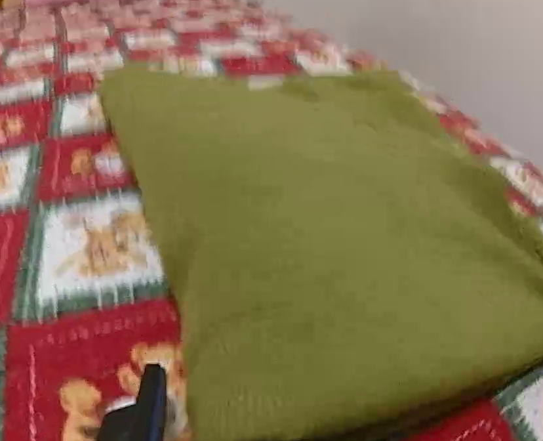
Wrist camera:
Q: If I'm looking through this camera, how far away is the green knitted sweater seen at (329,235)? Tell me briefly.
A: I'd say 0.142 meters.
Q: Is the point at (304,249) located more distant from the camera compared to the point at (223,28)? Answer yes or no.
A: No
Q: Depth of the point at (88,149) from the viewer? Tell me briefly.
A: 0.264 meters from the camera.
